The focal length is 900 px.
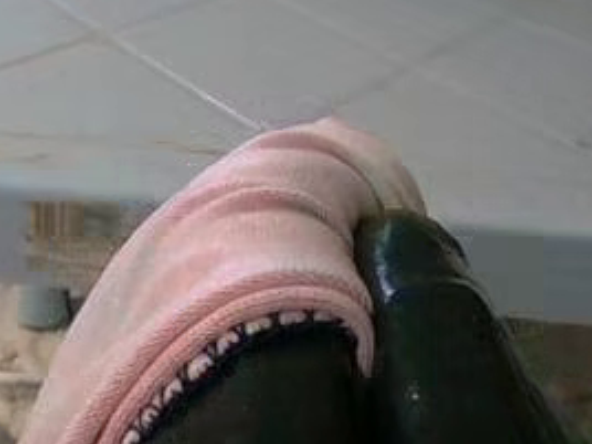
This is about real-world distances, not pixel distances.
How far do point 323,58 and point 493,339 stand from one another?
335mm

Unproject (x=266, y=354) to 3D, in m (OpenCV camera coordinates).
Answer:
(-0.002, 0.009, 0.064)

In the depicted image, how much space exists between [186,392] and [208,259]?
0.58 inches

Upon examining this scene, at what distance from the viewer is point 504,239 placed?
29.9cm

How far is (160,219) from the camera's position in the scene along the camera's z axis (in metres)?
0.092

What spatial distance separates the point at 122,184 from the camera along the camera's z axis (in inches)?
11.19

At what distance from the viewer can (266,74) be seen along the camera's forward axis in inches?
14.58

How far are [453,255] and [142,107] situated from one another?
0.849 ft

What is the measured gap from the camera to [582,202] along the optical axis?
0.310m

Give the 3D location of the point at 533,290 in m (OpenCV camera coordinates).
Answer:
(0.080, 0.023, 0.309)

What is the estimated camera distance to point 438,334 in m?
0.068

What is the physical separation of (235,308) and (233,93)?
0.950ft

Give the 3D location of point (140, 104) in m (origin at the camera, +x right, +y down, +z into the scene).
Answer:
(-0.058, -0.044, 0.331)

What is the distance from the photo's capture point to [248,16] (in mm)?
428

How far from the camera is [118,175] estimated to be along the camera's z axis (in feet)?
0.943

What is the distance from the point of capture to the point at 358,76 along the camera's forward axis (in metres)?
0.382
